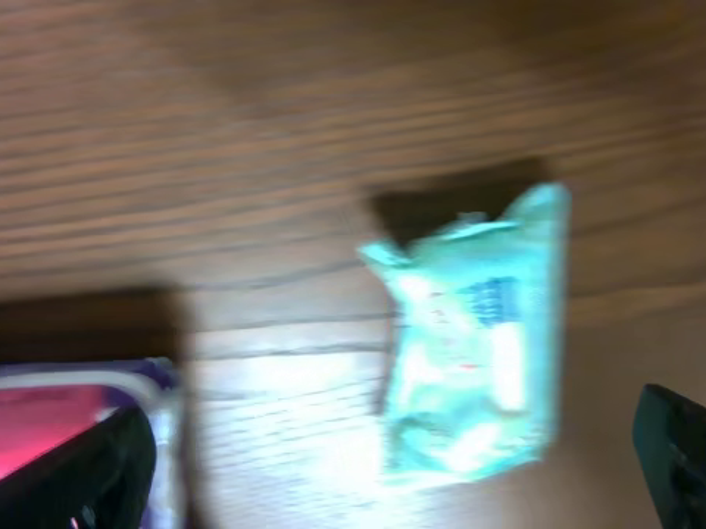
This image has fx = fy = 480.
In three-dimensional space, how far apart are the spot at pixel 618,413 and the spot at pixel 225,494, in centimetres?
19.4 cm
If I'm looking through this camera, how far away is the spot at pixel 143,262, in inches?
7.7 in
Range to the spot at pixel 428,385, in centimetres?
20.3 cm
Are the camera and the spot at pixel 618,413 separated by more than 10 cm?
yes
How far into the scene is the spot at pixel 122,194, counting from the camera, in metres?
0.187 m
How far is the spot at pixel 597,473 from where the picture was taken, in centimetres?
23.8 cm
